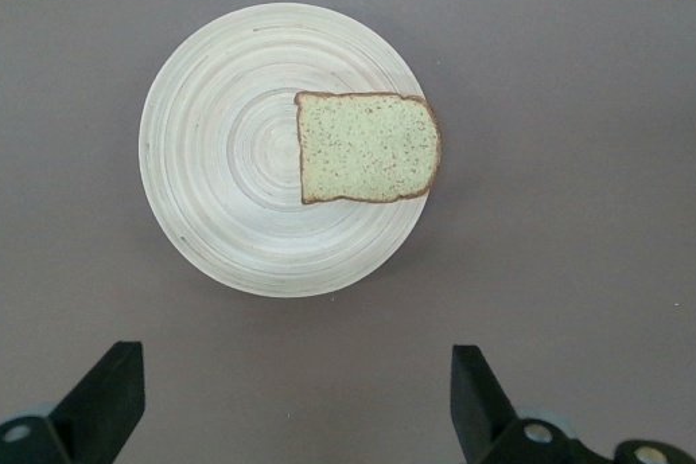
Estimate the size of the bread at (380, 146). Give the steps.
Physical size ≈ 13.9 cm
Opposite edges: (300, 148), (438, 145)
Apparent size = √((438 − 300)² + (148 − 145)²) = 138 px
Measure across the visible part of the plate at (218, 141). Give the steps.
Physical size ≈ 29.9 cm
Opposite edges: (276, 4), (287, 296)
Apparent size = √((287 − 276)² + (296 − 4)²) = 292 px
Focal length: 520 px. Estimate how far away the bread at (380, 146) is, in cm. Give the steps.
Depth = focal length × physical size ÷ apparent size = 520 × 13.9 ÷ 138 = 52.4 cm
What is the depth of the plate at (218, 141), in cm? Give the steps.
Depth = focal length × physical size ÷ apparent size = 520 × 29.9 ÷ 292 = 53.2 cm
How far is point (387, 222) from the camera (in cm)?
53.8
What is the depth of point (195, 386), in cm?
59.0
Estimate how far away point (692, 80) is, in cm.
54.2
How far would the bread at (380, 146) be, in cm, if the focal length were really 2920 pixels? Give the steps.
Depth = focal length × physical size ÷ apparent size = 2920 × 13.9 ÷ 138 = 294.1 cm
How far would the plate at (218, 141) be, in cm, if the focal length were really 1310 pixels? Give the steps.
Depth = focal length × physical size ÷ apparent size = 1310 × 29.9 ÷ 292 = 134.1 cm
